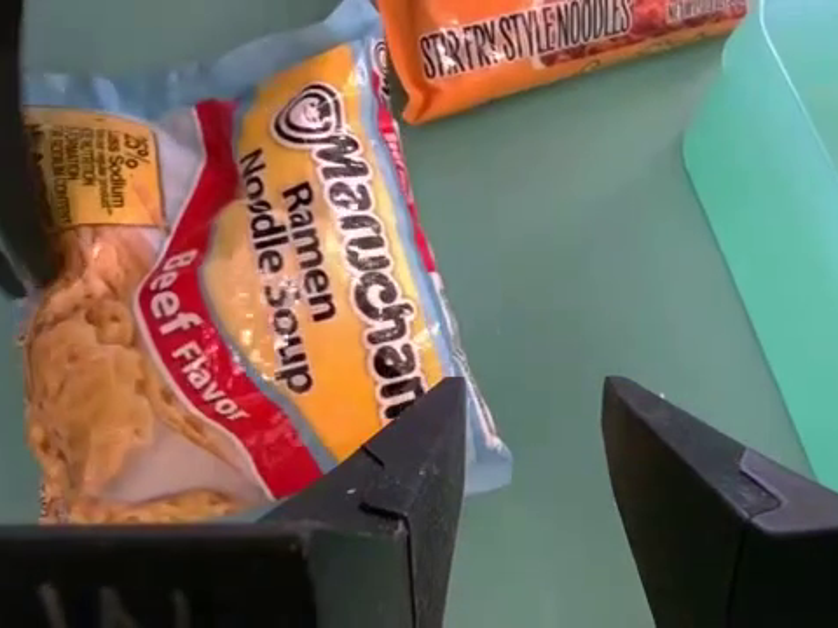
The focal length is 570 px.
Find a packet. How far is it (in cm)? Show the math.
Position in the image: (240, 332)
Opposite edges: (24, 340), (424, 243)
Span in the image = √((424 − 24)² + (340 − 243)²) = 412 px
Physical span ≈ 9.9 cm
Distance from the camera = focal length × physical span / span in the image = 570 × 9.9 / 412 = 13.7 cm
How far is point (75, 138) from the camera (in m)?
0.146
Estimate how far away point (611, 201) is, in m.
0.210
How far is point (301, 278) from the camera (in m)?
0.140
